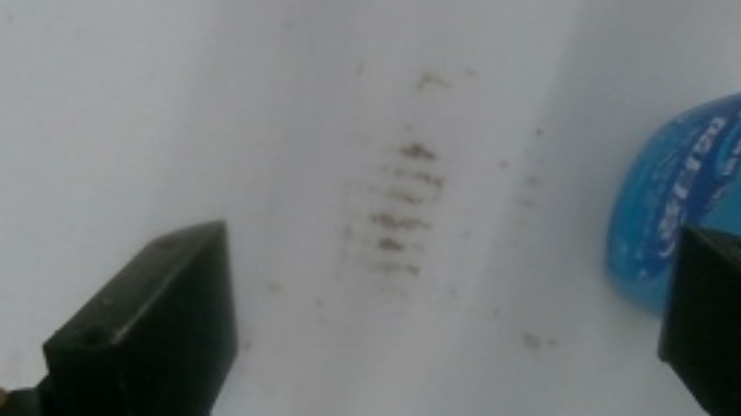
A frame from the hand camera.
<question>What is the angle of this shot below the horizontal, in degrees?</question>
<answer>83</answer>
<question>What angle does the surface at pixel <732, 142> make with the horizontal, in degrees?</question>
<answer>87</answer>
